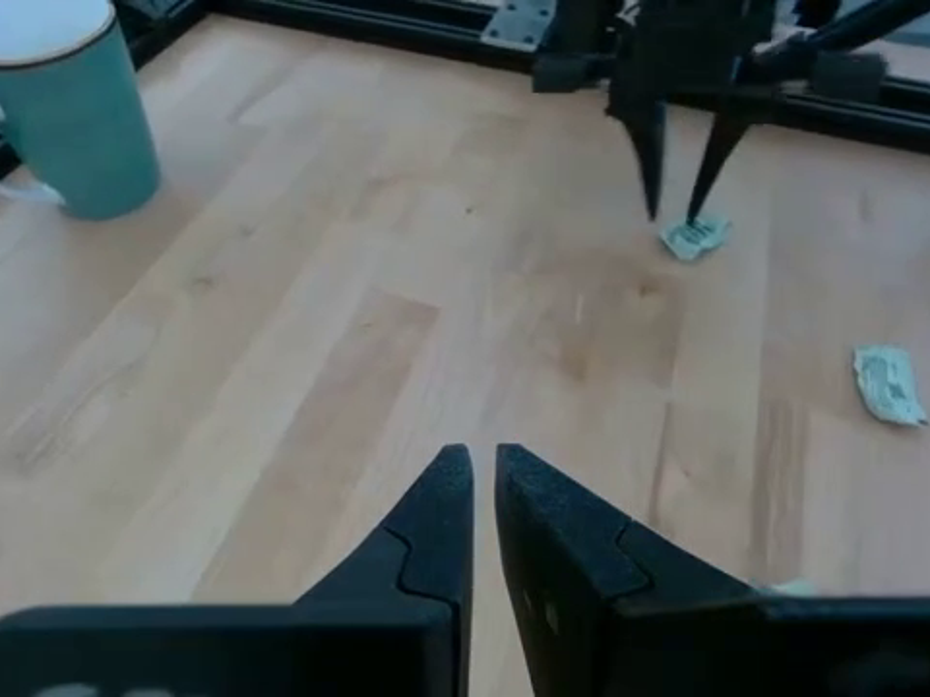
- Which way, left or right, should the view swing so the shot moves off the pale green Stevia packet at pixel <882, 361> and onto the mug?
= left
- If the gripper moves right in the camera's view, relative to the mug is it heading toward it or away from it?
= away from it
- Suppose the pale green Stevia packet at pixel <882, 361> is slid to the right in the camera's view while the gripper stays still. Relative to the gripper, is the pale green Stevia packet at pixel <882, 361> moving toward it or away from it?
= away from it
